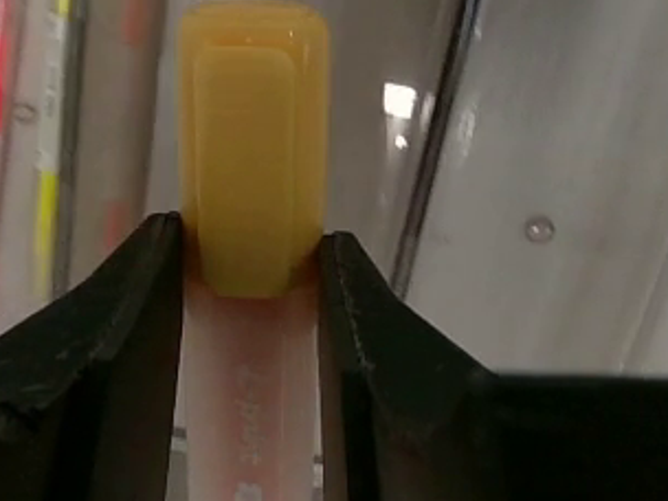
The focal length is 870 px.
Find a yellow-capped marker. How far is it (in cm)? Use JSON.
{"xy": [253, 128], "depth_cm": 13.4}
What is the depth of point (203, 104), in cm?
13.4
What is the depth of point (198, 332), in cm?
14.9
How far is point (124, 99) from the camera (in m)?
0.254
